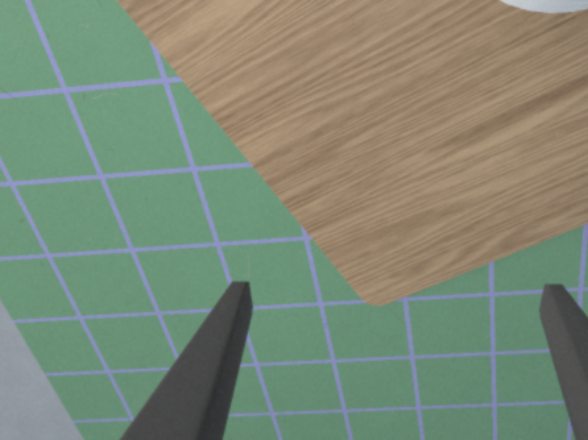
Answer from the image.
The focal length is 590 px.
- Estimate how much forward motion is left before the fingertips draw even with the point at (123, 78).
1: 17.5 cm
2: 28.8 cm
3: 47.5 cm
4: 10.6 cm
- 1
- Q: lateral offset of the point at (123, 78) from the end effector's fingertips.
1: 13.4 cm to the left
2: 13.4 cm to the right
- 1
